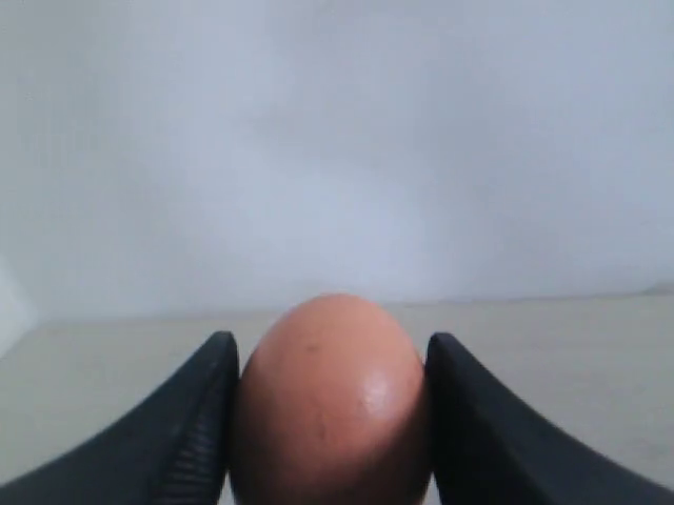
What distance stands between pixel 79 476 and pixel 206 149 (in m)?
0.448

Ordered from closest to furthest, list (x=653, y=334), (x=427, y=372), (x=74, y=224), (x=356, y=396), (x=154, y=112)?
(x=356, y=396) → (x=427, y=372) → (x=653, y=334) → (x=154, y=112) → (x=74, y=224)

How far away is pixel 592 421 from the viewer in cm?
34.8

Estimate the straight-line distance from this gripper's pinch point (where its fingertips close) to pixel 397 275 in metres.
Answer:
0.399

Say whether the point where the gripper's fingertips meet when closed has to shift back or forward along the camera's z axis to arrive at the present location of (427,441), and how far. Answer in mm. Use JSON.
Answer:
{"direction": "back", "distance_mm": 22}

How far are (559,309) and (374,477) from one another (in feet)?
1.309

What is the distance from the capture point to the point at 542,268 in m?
0.450

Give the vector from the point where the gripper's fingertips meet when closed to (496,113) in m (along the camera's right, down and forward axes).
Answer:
(0.119, -0.119, 0.263)

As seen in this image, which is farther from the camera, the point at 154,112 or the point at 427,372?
the point at 154,112

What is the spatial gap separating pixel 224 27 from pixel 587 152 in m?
0.296

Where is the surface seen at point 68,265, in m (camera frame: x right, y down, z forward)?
(-0.310, 0.040, 0.609)

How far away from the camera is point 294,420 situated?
8.7cm

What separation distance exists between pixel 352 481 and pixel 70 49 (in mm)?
493

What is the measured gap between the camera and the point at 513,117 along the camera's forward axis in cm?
38.0

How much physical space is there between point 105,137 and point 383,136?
27.6 centimetres

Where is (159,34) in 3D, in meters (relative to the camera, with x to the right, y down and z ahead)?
(-0.148, -0.166, 0.440)

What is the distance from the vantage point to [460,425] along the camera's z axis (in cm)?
9.2

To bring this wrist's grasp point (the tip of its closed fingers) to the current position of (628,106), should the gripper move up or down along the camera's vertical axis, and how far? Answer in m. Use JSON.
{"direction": "up", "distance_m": 0.114}

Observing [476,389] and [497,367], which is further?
[497,367]

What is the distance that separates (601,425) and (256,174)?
345 mm

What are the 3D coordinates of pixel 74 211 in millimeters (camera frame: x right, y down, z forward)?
(-286, -21, 573)

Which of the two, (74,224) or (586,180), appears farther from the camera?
(74,224)

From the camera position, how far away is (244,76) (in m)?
0.446

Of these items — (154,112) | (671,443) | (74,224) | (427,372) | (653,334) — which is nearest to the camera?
(427,372)

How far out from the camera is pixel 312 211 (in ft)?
1.658

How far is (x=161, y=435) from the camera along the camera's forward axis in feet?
0.249

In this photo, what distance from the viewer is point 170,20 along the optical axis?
0.433m
